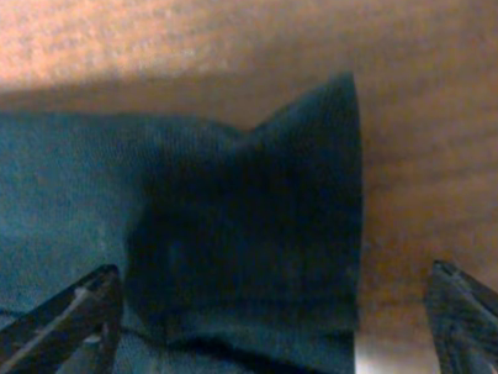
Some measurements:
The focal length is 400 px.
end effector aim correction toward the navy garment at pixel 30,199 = Left by 6.8cm, up by 1.2cm.
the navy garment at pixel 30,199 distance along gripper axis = 2.4cm.
